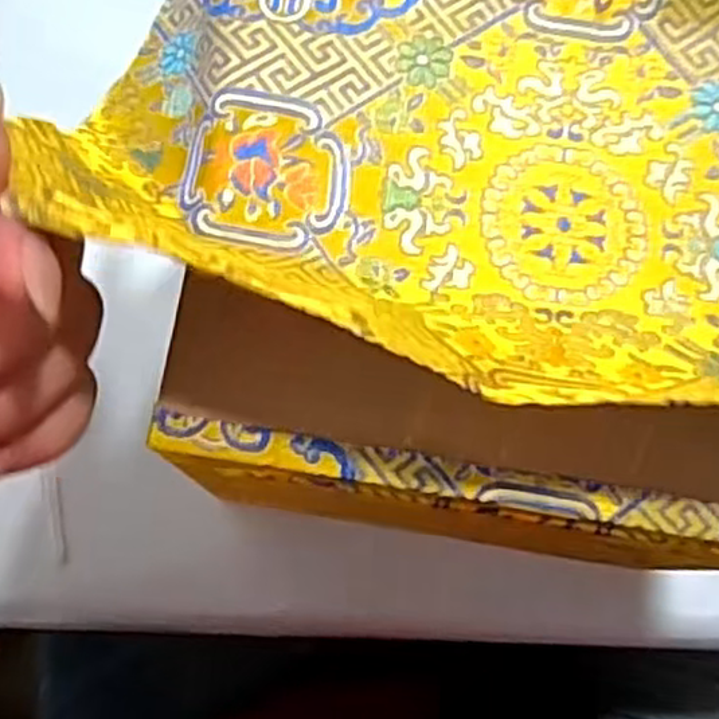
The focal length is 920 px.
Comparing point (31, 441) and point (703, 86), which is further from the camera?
point (703, 86)

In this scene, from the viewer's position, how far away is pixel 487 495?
0.710ft

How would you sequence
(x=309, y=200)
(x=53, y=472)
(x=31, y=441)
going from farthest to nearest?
(x=53, y=472) → (x=309, y=200) → (x=31, y=441)

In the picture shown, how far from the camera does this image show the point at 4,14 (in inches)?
16.89

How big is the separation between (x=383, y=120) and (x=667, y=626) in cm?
26.0

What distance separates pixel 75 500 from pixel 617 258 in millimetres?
253

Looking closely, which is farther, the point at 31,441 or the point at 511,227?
the point at 511,227

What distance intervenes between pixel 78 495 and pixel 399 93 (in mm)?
232

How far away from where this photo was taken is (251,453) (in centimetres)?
21.5

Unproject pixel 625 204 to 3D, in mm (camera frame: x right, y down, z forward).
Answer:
(67, -39, 234)

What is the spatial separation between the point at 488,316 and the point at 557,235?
2.9 centimetres

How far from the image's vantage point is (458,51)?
0.790ft

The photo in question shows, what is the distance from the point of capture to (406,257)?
8.99 inches

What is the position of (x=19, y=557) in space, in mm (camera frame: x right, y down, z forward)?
(-141, 81, 377)

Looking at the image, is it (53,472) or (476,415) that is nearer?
(476,415)

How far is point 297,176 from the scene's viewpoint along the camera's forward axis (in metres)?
0.230

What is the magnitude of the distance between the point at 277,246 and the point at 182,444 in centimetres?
5.3

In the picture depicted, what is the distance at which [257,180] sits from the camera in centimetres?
22.9

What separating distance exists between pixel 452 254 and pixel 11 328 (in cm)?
10.6

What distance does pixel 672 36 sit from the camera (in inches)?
9.67

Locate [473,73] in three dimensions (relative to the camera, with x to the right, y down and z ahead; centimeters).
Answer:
(3.0, -7.5, 24.0)

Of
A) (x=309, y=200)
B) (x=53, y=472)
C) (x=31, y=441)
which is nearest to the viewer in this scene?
(x=31, y=441)

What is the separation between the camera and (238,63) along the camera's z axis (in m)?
0.236
